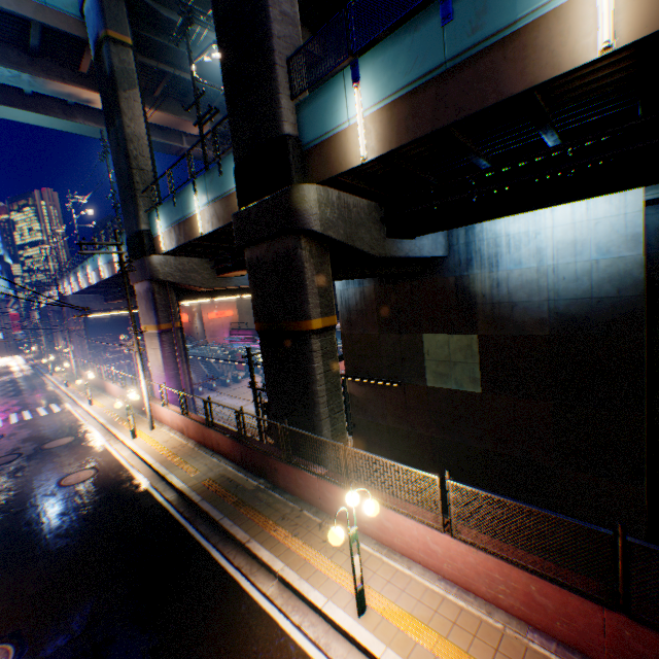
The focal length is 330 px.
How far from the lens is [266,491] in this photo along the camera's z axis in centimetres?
1030

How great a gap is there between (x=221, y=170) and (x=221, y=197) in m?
1.05

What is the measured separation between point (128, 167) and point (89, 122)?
1656 cm

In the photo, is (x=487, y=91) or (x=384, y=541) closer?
(x=487, y=91)

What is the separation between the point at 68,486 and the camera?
492 inches

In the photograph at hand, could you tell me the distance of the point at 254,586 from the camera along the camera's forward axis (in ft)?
23.6

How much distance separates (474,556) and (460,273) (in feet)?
43.1

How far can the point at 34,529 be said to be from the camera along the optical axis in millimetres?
10094

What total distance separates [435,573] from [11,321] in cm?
9899

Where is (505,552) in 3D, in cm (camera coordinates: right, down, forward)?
(299, 379, 561)

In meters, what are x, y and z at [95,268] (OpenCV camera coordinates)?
(-22.55, -5.90, 31.72)

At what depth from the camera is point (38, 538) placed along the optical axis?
9.68 meters

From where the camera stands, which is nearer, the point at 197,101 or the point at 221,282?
the point at 197,101

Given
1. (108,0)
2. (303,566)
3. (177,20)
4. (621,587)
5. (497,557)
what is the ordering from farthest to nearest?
(177,20) > (108,0) > (303,566) > (497,557) > (621,587)

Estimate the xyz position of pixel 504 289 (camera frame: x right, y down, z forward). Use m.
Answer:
(8.07, -1.83, 15.23)

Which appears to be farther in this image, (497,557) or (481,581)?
(481,581)

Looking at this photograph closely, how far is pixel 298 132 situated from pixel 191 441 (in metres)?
13.2

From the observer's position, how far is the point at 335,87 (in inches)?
364

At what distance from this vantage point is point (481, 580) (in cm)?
604

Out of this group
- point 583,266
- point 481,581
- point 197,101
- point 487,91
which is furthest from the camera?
point 197,101

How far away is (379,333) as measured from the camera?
810 inches

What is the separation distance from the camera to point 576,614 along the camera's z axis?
16.5 feet

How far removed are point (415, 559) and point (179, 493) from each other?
8.01 metres
